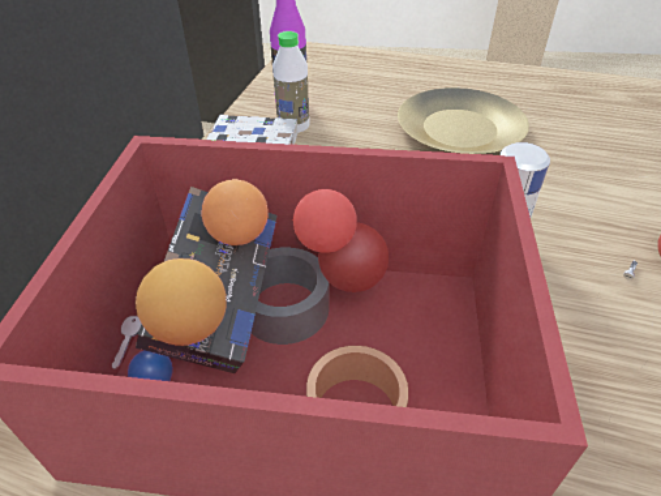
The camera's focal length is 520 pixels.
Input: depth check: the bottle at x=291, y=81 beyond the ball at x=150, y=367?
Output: Yes
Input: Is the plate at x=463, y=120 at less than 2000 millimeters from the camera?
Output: Yes
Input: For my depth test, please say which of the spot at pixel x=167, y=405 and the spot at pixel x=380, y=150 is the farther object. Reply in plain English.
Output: The spot at pixel x=380, y=150 is further.
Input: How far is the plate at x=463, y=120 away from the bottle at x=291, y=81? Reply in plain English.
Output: The distance is about 303 millimeters.
